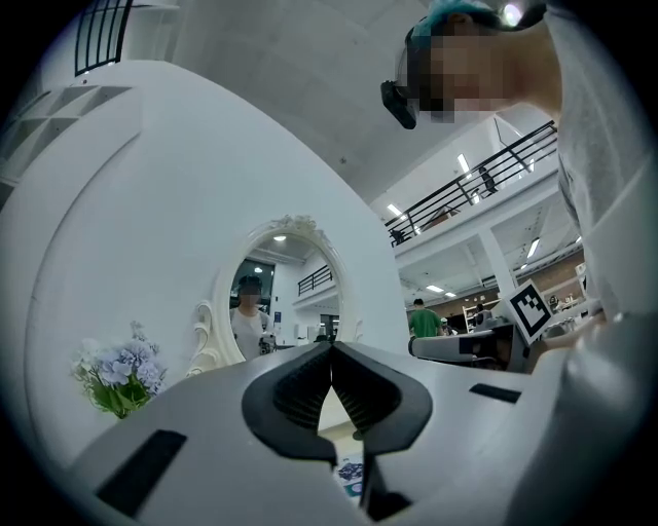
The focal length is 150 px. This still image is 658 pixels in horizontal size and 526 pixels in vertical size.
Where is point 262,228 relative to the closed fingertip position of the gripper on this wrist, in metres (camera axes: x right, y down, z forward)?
(-0.257, -0.187, 0.437)

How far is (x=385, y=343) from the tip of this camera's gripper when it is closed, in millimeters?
803

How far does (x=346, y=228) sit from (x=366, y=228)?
256mm

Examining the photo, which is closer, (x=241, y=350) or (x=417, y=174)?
(x=241, y=350)

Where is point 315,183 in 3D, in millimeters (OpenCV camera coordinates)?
(-92, -529, 944)

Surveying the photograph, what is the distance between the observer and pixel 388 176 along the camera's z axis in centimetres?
403.0

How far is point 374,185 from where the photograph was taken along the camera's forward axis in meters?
4.333

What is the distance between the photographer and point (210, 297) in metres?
0.380

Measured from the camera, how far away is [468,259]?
2.962 meters

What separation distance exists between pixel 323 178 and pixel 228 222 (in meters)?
0.788

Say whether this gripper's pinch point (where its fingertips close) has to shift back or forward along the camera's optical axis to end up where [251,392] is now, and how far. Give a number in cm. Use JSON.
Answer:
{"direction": "back", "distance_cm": 6.4}

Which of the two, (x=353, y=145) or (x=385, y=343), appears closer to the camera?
(x=385, y=343)

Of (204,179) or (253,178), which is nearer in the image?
(204,179)

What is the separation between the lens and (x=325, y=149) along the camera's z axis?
12.004ft

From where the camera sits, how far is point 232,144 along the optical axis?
642 mm

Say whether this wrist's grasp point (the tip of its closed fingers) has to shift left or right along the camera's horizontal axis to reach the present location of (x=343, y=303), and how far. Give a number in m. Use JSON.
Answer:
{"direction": "right", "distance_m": 0.058}

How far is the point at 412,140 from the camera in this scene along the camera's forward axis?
3.093 meters

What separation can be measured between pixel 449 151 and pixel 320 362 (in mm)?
5361

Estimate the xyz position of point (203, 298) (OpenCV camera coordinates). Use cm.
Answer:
(-36.5, 10.0, 37.1)

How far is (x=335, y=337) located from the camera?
0.622m

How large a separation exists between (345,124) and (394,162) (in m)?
1.649

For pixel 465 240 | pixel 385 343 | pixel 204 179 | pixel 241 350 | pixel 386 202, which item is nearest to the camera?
pixel 241 350

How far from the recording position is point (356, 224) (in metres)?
1.038

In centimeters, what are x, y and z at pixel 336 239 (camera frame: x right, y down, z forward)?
(4.0, -13.1, 82.9)

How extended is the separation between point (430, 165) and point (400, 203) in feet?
4.824

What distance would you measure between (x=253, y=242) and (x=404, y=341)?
106.0 cm

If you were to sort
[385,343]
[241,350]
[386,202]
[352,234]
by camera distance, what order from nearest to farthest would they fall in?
1. [241,350]
2. [385,343]
3. [352,234]
4. [386,202]
